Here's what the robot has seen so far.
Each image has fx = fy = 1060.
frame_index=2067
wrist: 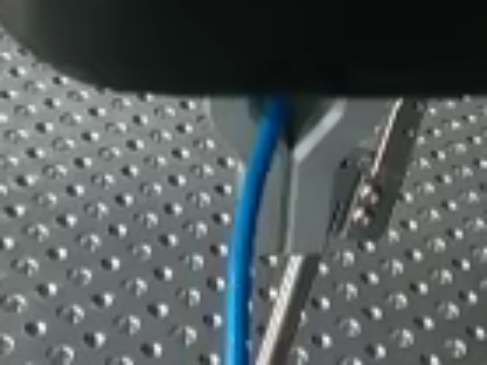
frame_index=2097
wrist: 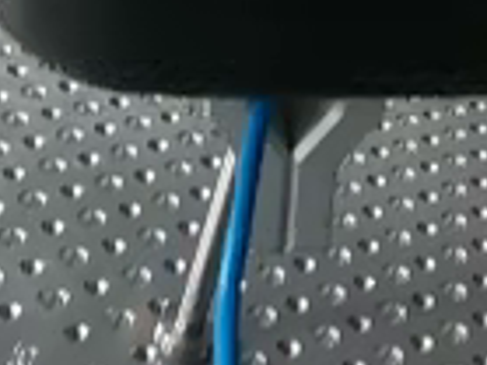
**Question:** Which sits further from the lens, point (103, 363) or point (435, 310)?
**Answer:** The farther one is point (435, 310).

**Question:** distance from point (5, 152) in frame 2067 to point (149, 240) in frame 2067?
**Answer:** About 7.5 centimeters apart.

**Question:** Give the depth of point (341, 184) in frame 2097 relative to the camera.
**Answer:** Estimated at 38.8 centimeters.

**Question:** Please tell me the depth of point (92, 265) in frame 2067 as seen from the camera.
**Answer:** I'd say 39.0 centimeters.

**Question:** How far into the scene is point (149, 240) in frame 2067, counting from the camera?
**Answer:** Around 40.8 centimeters.

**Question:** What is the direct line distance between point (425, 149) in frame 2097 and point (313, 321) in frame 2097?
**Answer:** About 12.2 centimeters, straight-line.

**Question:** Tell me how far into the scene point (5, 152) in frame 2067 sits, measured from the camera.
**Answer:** Close to 43.4 centimeters.

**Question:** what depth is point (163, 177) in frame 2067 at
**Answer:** Point (163, 177) in frame 2067 sits about 44.3 centimeters away.

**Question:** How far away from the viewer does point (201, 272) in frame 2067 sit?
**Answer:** The depth is 39.9 centimeters.

